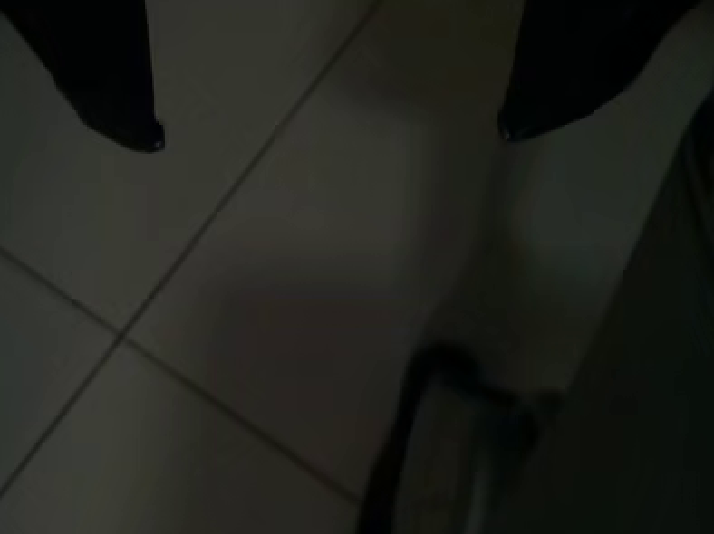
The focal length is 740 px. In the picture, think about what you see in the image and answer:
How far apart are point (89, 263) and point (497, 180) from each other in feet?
1.134

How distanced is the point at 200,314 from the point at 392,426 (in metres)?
0.178

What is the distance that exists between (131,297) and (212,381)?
0.318 ft

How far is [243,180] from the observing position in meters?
0.595

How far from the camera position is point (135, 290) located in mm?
600

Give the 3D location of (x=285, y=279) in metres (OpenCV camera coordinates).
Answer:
(-0.060, 0.010, 0.613)

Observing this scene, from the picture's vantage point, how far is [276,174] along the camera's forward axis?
23.58 inches

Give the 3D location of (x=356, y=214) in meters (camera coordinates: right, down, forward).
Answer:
(-0.001, -0.044, 0.617)

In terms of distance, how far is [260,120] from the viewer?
23.28 inches

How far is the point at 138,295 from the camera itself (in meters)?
0.602

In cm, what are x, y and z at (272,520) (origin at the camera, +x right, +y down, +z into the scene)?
(-6.6, 19.6, 58.2)

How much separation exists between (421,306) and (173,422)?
0.717 ft

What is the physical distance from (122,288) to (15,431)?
0.147 m

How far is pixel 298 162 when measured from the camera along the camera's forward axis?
60.1 centimetres

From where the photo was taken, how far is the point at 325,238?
0.615 meters

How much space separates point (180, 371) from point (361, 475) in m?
0.168

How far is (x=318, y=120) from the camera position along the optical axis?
599mm

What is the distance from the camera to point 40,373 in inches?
23.09
